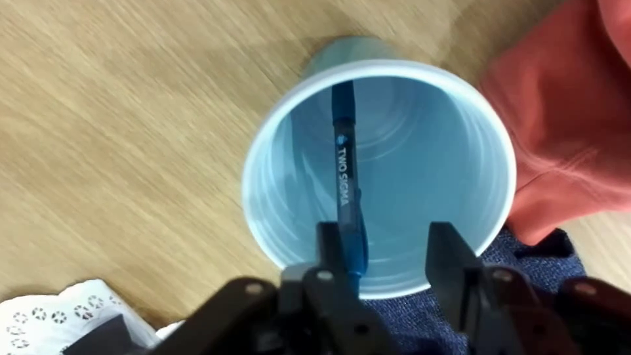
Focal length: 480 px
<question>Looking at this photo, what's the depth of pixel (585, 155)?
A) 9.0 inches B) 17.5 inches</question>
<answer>A</answer>
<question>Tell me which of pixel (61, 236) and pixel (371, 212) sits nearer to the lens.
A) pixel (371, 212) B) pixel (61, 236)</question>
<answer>A</answer>
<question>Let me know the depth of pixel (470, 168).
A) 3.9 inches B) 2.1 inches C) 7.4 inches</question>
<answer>C</answer>
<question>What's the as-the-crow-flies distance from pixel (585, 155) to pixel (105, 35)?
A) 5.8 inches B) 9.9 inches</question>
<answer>B</answer>
